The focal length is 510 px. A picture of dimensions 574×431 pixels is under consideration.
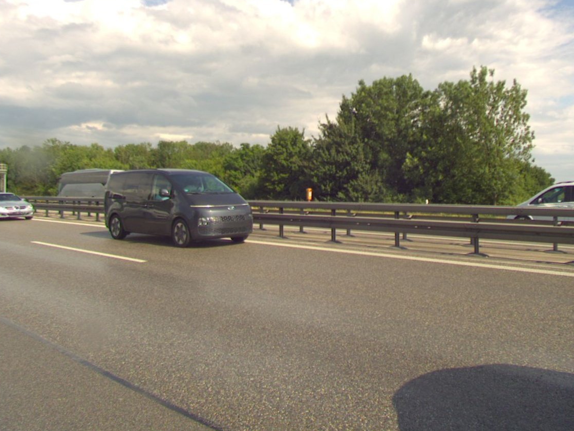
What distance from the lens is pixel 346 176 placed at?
43.8m

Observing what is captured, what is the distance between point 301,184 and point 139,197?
3491 centimetres

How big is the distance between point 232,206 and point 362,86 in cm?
3592

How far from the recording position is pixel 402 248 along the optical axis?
1192 centimetres

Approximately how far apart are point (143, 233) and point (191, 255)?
124 inches

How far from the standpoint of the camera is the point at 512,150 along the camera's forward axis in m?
36.3

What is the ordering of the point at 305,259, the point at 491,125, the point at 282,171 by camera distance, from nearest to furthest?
the point at 305,259, the point at 491,125, the point at 282,171

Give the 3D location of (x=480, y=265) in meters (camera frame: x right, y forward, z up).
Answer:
(3.53, 9.23, -0.88)

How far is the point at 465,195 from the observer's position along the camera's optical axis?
127 feet

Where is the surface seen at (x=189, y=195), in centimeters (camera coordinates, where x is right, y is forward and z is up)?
(-249, 1323, 52)

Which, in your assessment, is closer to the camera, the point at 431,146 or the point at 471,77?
the point at 471,77

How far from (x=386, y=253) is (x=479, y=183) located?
30592mm

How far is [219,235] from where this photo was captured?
43.1 ft

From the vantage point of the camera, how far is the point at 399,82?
4386 cm

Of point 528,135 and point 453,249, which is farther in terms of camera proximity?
point 528,135

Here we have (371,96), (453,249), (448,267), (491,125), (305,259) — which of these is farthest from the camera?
(371,96)

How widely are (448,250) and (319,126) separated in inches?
1448

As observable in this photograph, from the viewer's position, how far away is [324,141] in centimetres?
4395

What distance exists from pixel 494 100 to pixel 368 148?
13820 mm

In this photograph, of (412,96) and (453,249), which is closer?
(453,249)

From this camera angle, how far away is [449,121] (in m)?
43.2

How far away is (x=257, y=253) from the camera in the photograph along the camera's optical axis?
1154 cm

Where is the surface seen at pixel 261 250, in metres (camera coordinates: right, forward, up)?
(-0.58, 12.02, -0.79)
